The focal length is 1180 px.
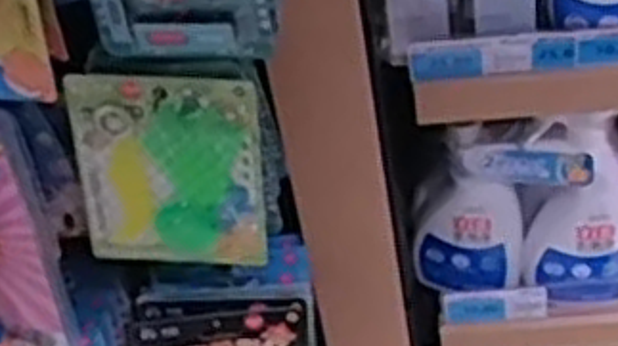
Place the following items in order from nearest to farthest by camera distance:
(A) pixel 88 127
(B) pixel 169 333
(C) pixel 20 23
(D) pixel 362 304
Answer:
(C) pixel 20 23, (A) pixel 88 127, (B) pixel 169 333, (D) pixel 362 304

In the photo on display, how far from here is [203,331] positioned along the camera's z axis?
0.900 metres

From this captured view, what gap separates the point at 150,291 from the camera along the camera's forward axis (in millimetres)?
945

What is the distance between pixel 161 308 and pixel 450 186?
1.031 feet

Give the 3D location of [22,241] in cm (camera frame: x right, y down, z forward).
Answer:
(-19.2, 4.6, 81.8)

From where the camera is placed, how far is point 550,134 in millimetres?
1014

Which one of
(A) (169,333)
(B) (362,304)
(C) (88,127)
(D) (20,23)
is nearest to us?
(D) (20,23)

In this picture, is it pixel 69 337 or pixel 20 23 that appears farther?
pixel 69 337

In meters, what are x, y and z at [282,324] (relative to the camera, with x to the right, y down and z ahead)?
(-0.020, 0.113, 0.897)

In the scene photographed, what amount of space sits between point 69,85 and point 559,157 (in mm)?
450

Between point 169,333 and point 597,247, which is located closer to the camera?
point 169,333

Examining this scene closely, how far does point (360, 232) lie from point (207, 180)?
0.186 m

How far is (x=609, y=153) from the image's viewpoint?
40.62 inches

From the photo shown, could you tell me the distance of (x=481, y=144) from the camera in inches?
40.94

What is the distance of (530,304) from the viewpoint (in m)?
1.143

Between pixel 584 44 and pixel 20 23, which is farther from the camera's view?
pixel 584 44

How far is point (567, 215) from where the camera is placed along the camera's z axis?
1082 mm

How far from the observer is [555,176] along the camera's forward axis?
3.425 ft

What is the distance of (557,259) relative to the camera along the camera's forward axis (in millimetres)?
1111

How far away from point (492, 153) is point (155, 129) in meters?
0.364

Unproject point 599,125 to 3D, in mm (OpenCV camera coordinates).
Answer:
(252, -41, 1006)

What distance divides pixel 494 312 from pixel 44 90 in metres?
0.577

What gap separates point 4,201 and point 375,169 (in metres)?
0.276
